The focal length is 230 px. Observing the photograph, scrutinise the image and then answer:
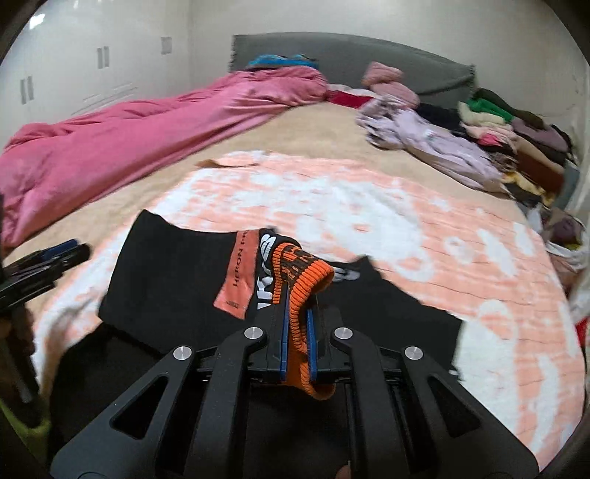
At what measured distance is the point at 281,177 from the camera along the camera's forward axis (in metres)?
0.484

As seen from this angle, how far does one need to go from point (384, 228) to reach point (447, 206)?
0.738 feet

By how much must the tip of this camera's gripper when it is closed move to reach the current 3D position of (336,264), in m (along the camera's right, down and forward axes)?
(0.049, -0.001, 0.140)

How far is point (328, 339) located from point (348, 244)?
0.886 feet

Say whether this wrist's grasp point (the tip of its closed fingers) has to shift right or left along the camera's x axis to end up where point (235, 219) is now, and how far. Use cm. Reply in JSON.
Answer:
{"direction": "left", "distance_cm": 10.0}

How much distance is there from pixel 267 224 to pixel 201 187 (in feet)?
0.633

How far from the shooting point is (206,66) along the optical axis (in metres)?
1.959

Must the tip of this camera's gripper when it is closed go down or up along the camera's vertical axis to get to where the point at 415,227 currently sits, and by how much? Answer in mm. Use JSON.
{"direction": "up", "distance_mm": 50}

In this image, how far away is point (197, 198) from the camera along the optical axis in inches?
16.19

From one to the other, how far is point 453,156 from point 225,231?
0.766 metres

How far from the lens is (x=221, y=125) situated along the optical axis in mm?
678

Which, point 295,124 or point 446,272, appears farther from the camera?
point 295,124

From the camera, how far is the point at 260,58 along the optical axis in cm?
150.9

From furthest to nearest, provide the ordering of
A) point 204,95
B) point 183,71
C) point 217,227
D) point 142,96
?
1. point 183,71
2. point 142,96
3. point 204,95
4. point 217,227

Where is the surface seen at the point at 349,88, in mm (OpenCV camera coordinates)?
(397, -1065, 1379)

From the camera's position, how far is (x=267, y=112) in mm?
905

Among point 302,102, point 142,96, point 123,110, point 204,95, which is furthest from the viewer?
point 142,96

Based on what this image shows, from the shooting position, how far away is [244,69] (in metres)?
1.562

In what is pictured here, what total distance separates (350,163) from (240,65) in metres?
1.942

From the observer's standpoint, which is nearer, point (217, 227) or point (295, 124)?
point (217, 227)

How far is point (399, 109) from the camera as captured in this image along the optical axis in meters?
0.790

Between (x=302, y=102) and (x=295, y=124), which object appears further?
(x=302, y=102)

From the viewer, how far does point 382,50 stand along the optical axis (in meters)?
1.278

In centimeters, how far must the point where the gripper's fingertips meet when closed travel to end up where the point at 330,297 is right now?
12.8

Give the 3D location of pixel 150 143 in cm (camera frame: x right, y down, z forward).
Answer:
(-40.7, -25.6, 50.8)

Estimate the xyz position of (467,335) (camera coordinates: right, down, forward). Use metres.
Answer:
(0.225, 0.132, 0.212)

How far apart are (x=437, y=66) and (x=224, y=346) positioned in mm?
2122
